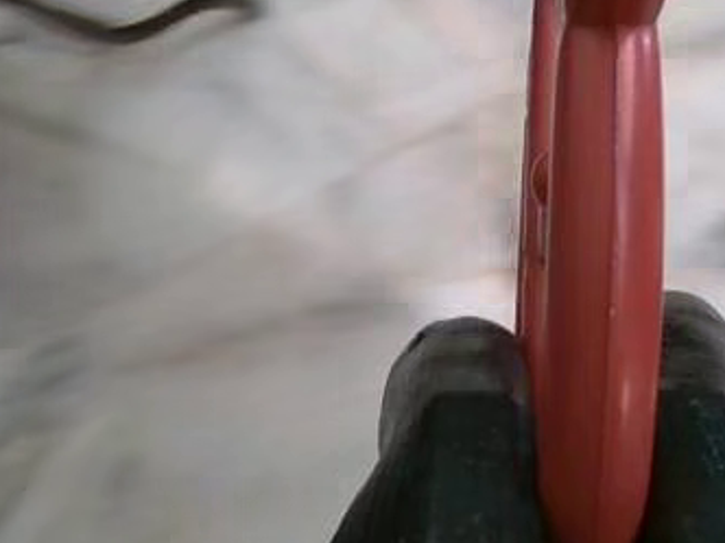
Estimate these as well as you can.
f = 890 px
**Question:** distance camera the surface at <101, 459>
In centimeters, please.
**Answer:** 89.4cm

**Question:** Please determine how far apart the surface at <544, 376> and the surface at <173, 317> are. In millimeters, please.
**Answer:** 915mm

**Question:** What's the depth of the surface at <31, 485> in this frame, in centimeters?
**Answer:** 89.6cm

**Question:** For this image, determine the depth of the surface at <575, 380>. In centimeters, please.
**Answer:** 6.0cm

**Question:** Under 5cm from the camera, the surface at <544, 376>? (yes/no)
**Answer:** no

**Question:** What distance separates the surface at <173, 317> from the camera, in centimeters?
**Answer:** 95.3cm

